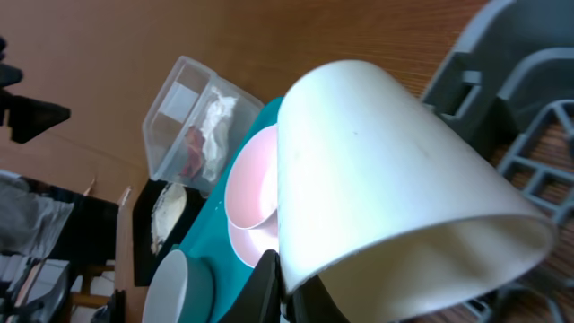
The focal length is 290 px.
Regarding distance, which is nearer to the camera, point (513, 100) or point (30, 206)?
point (513, 100)

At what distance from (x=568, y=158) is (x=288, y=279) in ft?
0.654

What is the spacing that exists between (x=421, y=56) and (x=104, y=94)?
86.3cm

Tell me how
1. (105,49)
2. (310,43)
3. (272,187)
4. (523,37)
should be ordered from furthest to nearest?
(105,49)
(310,43)
(272,187)
(523,37)

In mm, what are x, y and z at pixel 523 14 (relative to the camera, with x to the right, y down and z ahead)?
(118, -72, 142)

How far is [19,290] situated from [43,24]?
2.067m

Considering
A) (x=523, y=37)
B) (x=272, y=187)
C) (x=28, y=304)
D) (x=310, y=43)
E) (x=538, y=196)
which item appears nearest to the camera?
(x=523, y=37)

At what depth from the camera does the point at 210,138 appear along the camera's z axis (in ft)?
1.662

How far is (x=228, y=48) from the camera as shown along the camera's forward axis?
78.9 centimetres

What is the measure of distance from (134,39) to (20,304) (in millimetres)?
2094

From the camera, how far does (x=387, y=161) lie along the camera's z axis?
7.0cm

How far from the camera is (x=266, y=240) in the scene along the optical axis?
0.332m

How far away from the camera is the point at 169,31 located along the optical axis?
85.2 centimetres

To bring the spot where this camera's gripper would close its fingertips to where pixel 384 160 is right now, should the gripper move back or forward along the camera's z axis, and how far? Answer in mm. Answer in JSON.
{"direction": "back", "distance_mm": 24}

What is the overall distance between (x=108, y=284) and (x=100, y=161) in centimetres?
149.7

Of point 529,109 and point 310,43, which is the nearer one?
point 529,109

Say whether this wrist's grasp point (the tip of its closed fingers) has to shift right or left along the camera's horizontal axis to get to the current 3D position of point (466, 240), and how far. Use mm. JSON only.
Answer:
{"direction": "right", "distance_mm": 69}

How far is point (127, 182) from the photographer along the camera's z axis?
0.965 meters

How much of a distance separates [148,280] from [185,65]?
0.449m

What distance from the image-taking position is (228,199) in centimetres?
33.5

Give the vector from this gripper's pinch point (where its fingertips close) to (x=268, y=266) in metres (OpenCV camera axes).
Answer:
(-0.004, -0.006, -0.015)

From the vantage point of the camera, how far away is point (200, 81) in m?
0.683

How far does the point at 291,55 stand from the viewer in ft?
1.630

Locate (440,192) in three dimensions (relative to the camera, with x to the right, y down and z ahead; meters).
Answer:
(0.033, 0.007, 0.061)

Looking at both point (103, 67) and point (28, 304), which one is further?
point (28, 304)

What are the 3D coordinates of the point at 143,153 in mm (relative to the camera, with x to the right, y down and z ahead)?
(-460, -21, 950)

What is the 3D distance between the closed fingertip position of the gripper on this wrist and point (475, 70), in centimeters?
13.9
